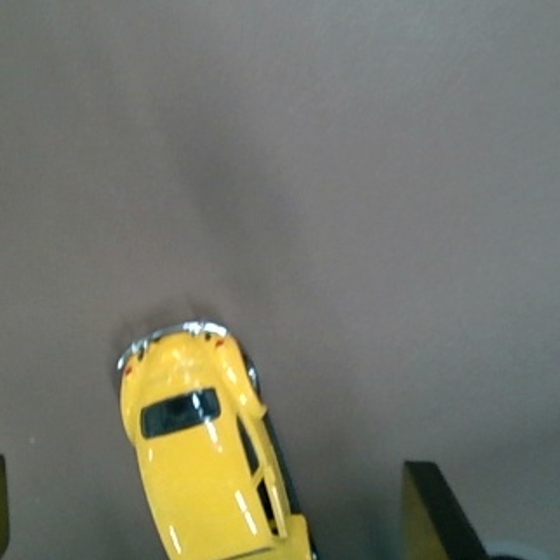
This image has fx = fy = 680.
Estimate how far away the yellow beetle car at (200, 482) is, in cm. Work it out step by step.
True span ~ 4.6 cm
Edges: (149, 500), (281, 456)
Span in pixels = sqrt((281 - 149)**2 + (500 - 456)**2) = 139 px
Distance = focal length * true span / span in pixels = 680 * 4.6 / 139 = 22.5 cm
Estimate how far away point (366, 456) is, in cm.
23.8
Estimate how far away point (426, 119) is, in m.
0.227
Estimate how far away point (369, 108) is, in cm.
22.8
